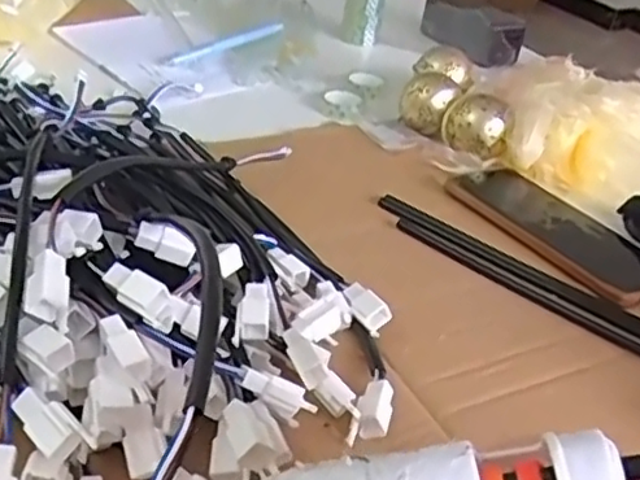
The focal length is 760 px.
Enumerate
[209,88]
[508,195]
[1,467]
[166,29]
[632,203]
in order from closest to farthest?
1. [1,467]
2. [632,203]
3. [508,195]
4. [209,88]
5. [166,29]

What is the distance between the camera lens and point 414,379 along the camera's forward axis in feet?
1.37

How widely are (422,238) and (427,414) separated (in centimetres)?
17.0

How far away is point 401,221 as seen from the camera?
0.55 m

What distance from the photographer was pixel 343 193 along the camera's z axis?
58.3cm

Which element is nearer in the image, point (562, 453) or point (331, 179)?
point (562, 453)

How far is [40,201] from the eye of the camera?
39.3cm

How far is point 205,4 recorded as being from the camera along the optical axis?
3.192 ft

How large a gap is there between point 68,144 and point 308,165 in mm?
183

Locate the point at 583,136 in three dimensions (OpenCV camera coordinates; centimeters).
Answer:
(21.8, -8.5, 63.4)

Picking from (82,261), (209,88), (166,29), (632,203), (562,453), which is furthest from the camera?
(166,29)

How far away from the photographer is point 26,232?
0.35 meters

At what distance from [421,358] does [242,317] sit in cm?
11.2

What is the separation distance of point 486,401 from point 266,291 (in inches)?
5.17

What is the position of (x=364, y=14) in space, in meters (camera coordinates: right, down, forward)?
(0.052, -0.266, 0.897)

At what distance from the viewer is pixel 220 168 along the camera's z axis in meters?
0.54

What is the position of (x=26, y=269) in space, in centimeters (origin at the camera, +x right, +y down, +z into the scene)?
(-13.2, 1.3, 33.5)

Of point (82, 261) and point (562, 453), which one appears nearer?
point (562, 453)

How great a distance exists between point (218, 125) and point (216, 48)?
0.12 meters

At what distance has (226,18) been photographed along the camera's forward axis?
927 mm

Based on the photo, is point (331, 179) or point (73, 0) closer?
point (331, 179)

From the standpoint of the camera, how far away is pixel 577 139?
0.63 meters

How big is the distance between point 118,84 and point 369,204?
0.30 metres
